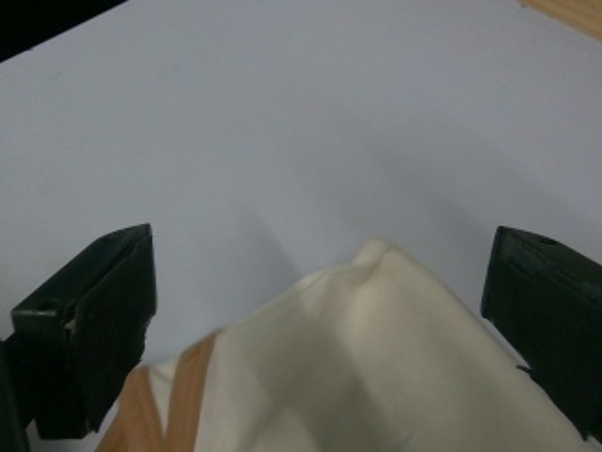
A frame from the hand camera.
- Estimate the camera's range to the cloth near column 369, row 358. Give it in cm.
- 14.0 cm
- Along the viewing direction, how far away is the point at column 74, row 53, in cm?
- 26.7 cm
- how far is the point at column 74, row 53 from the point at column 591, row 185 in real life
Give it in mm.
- 303 mm
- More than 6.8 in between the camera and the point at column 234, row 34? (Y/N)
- Y
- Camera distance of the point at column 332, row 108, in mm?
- 205 mm
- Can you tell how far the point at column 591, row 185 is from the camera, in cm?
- 16.4 cm
